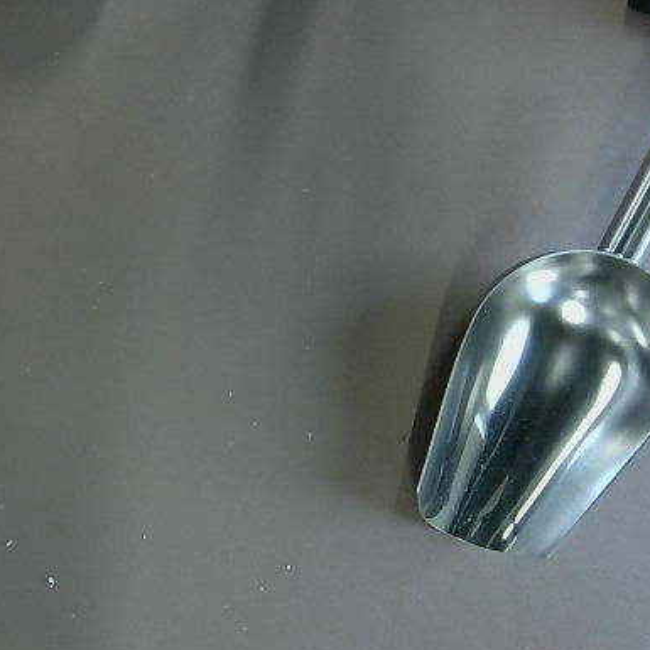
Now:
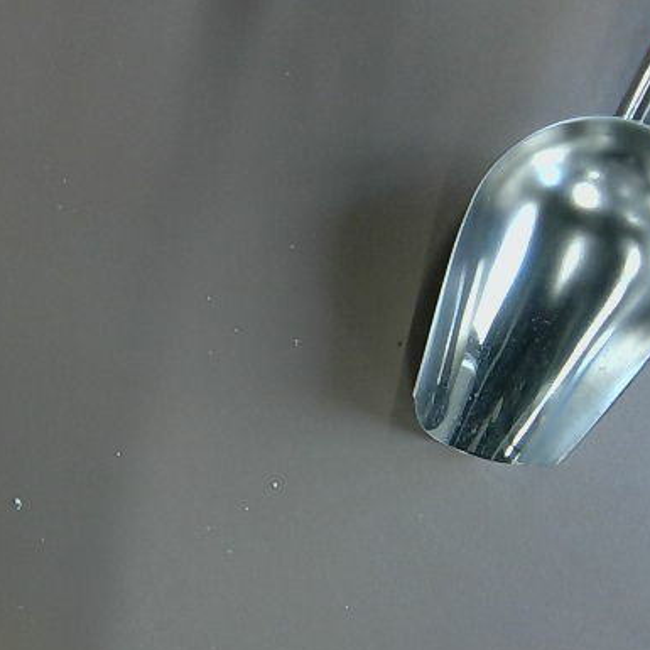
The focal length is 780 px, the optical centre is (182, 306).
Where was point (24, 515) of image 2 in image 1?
[56, 593]
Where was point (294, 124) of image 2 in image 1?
[311, 235]
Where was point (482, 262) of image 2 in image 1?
[482, 366]
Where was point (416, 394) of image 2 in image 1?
[420, 485]
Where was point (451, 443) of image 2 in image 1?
[449, 531]
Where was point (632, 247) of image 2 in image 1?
[613, 361]
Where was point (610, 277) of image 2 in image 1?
[593, 386]
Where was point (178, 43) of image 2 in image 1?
[206, 159]
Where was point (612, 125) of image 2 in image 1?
[596, 256]
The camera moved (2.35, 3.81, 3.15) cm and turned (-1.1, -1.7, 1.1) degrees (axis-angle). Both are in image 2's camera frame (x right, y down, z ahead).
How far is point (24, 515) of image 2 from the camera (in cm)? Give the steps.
Match in image 1: (56, 593)
Lens distortion: small
Corrected for the turn = (56, 593) rotated by (1.1, 1.7, -1.1) degrees = (86, 577)
Disparity in x = 86 - 24 = 62 px
Pixels from centre = 86 - 182 = -96 px
Depth = (focal length * move right - pixels from centre * move ahead) / disparity = (780 * 2.35 - (-96) * 3.15) / 62 = (1833 - (-302.4)) / 62 = 2135.4 / 62 = 34.4 cm
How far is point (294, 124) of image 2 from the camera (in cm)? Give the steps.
Match in image 1: (311, 235)
Lens distortion: small
Corrected for the turn = (311, 235) rotated by (1.1, 1.7, -1.1) degrees = (334, 217)
Disparity in y = 217 - 124 = 93 px
Pixels from centre = 217 - 306 = -89 px
Depth = (focal length * move down - pixels from centre * move ahead) / disparity = (780 * 3.81 - (-89) * 3.15) / 93 = (2971.8 - (-280.35)) / 93 = 3252.15 / 93 = 35.0 cm
